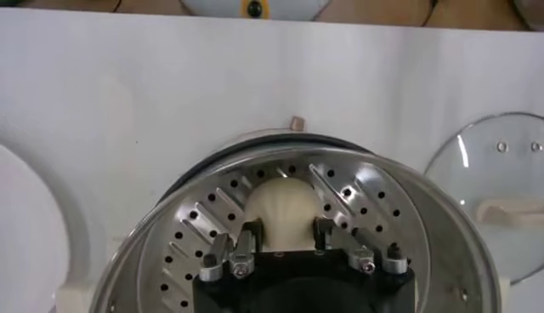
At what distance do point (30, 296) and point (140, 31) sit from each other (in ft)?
1.303

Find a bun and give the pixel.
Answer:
(285, 206)

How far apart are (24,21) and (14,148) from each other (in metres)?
0.156

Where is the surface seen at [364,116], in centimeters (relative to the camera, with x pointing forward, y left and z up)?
(41.0, -13.2, 6.7)

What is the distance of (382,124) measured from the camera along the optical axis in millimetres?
416

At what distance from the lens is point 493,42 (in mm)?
416

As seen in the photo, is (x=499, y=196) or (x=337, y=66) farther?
(x=499, y=196)

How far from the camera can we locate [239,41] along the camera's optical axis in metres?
0.370

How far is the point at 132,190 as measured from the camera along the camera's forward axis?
389 mm

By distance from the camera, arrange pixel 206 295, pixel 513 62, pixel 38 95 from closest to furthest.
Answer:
1. pixel 206 295
2. pixel 38 95
3. pixel 513 62

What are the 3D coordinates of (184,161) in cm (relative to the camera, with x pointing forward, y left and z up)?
(39.0, 12.4, 0.1)

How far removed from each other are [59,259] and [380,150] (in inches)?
18.95

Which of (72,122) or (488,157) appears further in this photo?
(488,157)

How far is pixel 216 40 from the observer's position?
366 mm

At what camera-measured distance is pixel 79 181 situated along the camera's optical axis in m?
0.377

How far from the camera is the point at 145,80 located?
0.363m

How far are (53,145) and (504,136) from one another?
0.660 m

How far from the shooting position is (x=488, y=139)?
17.24 inches
